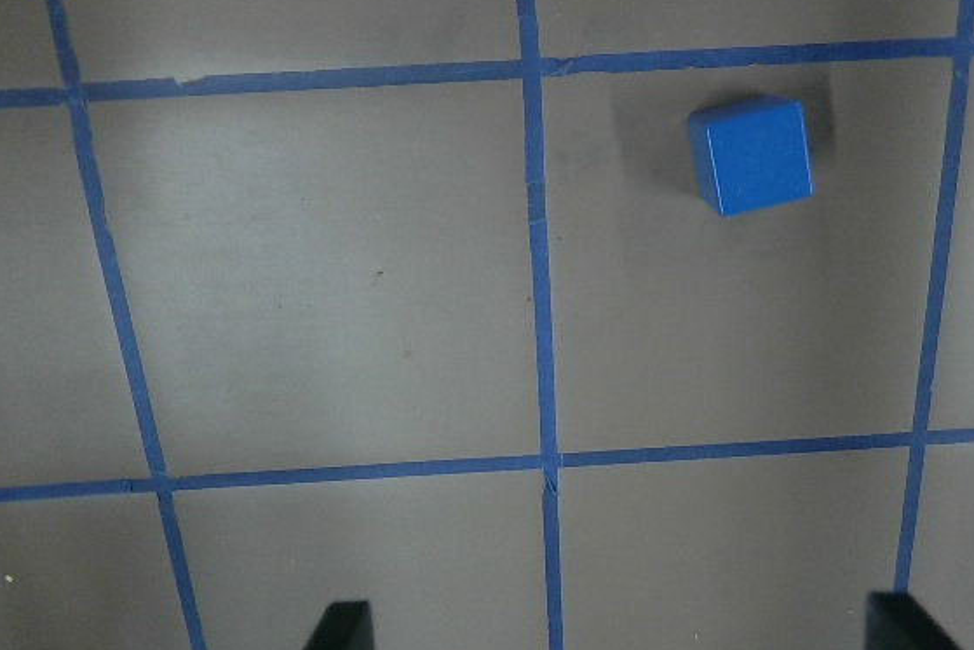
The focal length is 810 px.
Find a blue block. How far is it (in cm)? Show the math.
Position in the image: (750, 143)
Edge pixels: (741, 103), (762, 205)
Apparent size = √((762 - 741)² + (205 - 103)²) = 104 px
Physical size ≈ 5.4 cm
Distance = focal length × physical size / apparent size = 810 × 5.4 / 104 = 42.1 cm
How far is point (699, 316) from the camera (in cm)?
48.7
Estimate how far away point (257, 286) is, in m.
0.471
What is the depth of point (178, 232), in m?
0.459
